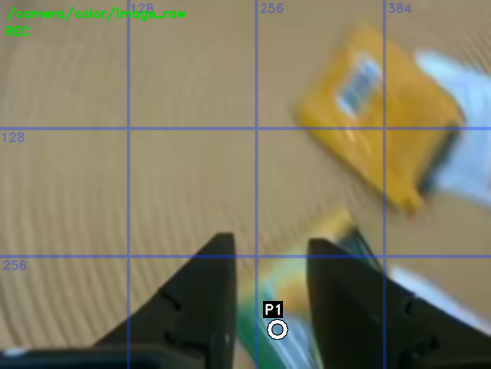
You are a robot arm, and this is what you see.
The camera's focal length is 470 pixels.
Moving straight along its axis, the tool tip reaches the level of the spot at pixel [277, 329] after 2.8 inches.
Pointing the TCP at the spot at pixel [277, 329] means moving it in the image down.
